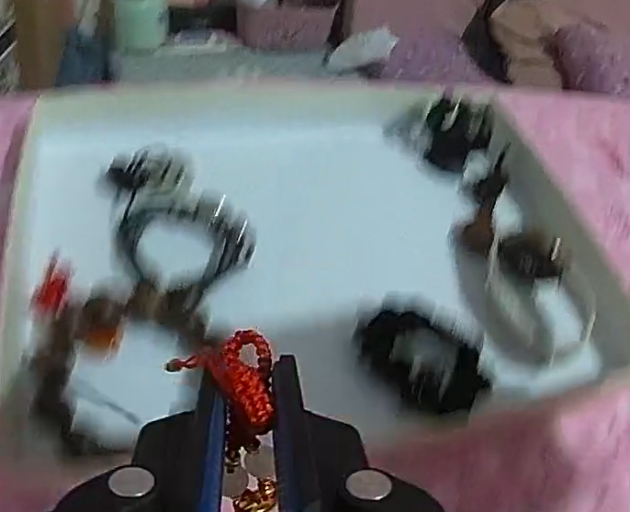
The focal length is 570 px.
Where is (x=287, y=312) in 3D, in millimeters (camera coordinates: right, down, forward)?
(-13, 29, 286)

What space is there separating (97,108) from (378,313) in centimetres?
21.4

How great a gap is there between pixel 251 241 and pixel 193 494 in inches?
9.10

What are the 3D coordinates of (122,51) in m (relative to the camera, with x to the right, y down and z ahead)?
(-0.362, -0.392, 0.994)

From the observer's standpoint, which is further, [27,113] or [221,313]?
[27,113]

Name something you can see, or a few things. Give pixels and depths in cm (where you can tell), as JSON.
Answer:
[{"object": "white tray", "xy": [322, 175], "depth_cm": 36.1}, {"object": "red braided cord charm", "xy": [246, 386]}]

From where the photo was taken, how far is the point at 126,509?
6.8cm

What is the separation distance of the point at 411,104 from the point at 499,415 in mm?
242

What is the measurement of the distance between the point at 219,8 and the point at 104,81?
290 mm

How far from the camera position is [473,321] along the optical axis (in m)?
0.305

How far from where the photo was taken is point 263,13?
40.02 inches

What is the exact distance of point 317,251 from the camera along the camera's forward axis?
31.7 centimetres

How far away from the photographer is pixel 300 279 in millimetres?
302

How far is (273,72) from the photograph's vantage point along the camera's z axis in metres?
1.018

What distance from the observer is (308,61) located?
1060 millimetres

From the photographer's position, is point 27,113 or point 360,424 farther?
point 27,113

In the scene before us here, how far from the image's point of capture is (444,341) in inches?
10.94

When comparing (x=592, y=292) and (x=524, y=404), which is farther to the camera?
(x=592, y=292)
